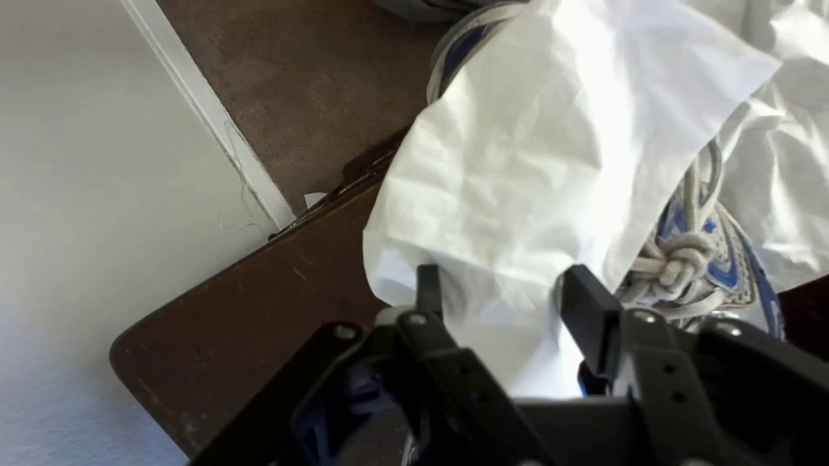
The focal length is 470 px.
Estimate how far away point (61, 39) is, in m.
0.825
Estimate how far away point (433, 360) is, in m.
0.099
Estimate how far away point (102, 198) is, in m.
0.753
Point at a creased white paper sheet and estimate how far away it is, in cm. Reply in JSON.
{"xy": [554, 144], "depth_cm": 15.7}
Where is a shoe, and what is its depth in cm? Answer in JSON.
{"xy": [703, 256], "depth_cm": 17.5}
